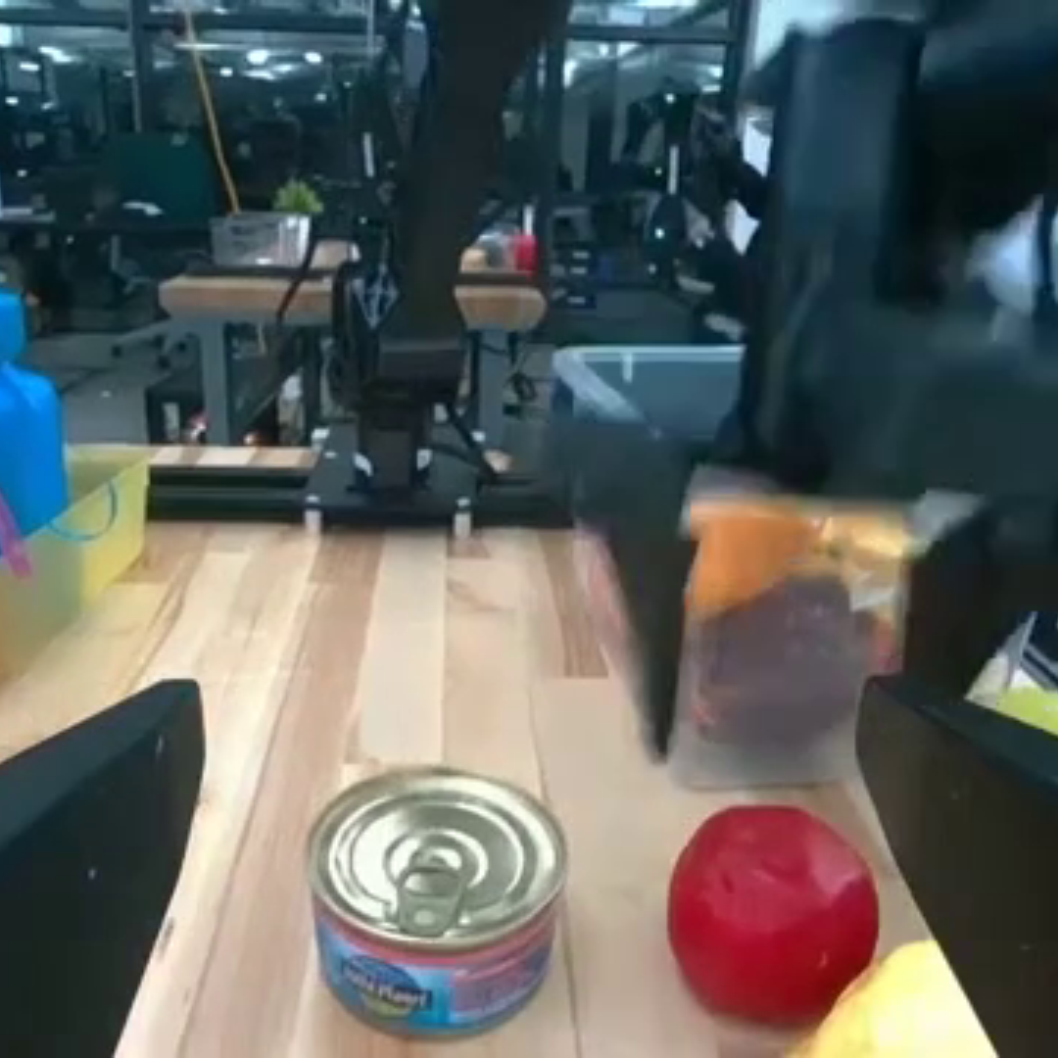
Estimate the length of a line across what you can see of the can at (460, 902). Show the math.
Physical size ≈ 7.5 cm
Edge pixels: (312, 902), (556, 902)
Apparent size = 556 − 312 = 244 px
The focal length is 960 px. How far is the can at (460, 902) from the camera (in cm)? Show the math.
Depth = focal length × physical size ÷ apparent size = 960 × 7.5 ÷ 244 = 29.5 cm
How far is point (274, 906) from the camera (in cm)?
34.3
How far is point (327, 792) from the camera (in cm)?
40.6
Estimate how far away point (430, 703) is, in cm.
47.5
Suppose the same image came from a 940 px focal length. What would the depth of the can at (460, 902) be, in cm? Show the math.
Depth = focal length × physical size ÷ apparent size = 940 × 7.5 ÷ 244 = 28.9 cm
